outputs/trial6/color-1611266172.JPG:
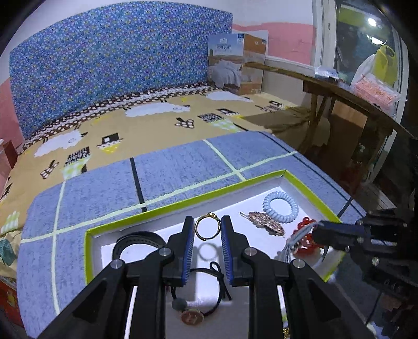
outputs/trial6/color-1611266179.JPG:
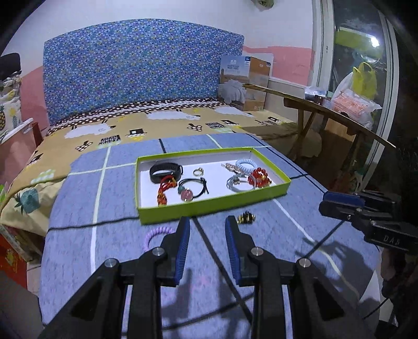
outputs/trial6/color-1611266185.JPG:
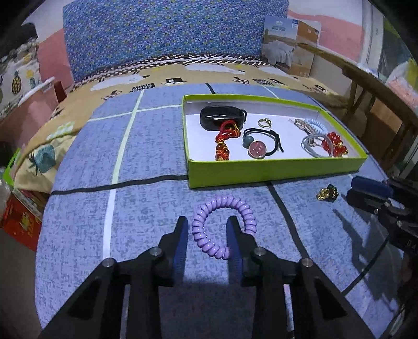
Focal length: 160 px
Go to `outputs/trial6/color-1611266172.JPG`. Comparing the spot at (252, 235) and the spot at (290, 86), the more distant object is the spot at (290, 86).
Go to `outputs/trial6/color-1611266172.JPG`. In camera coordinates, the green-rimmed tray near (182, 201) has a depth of 17 cm.
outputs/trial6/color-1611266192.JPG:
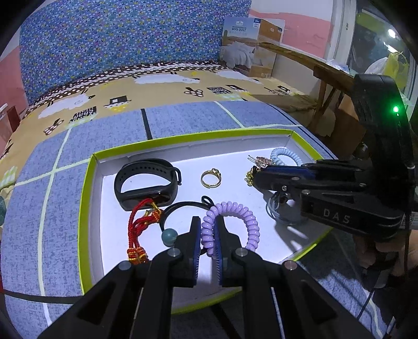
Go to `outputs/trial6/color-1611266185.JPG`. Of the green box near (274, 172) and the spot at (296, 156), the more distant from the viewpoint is the spot at (296, 156).
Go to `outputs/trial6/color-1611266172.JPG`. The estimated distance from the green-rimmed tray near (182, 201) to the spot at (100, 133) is 59 cm.
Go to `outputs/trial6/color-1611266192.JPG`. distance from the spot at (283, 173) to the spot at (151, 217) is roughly 13 cm
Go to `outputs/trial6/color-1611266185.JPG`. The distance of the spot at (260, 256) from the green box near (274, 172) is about 9 cm.
